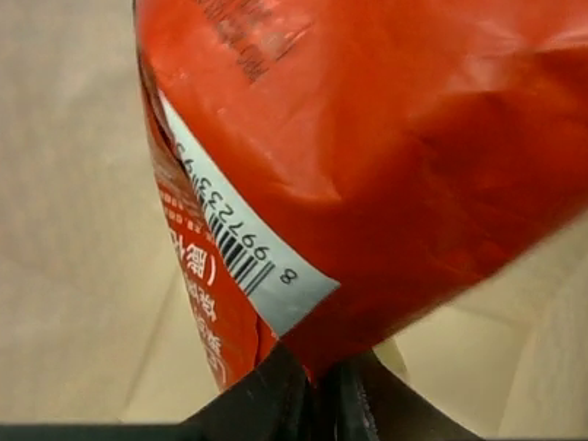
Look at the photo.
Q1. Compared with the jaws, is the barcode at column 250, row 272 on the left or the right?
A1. left

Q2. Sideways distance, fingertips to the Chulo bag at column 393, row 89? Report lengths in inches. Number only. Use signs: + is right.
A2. 0.4

